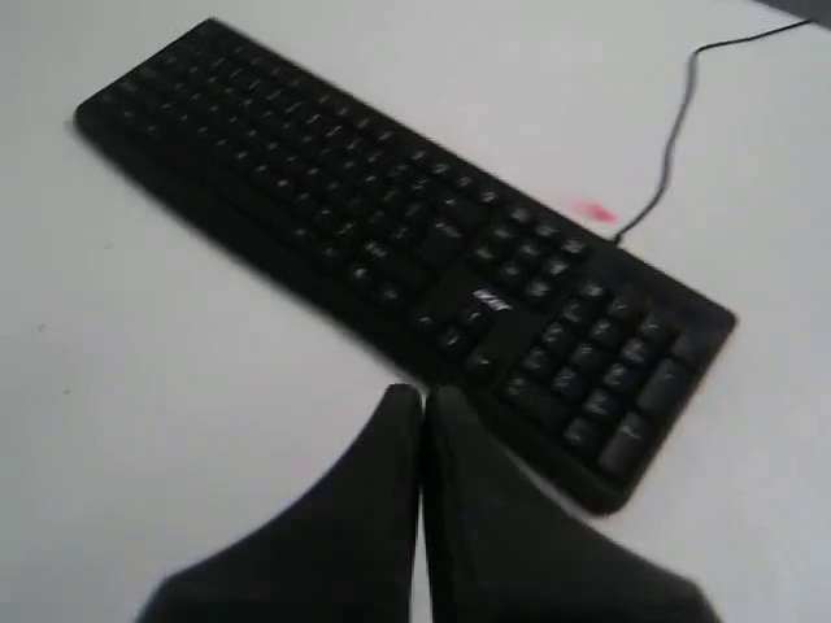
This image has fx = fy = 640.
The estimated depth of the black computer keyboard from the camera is 34.5 cm.
